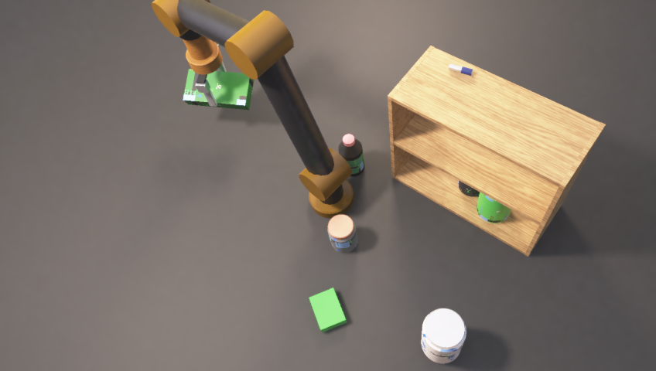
Straight-line distance, the bottle at pixel (352, 154) to the jar at pixel (343, 233): 0.2 metres.
Checking the battery at pixel (460, 69) against the box at pixel (221, 90), the one with less depth is the battery.
Of the pair the jar at pixel (343, 233) and the spot at pixel (549, 150), the one farther out is the jar at pixel (343, 233).
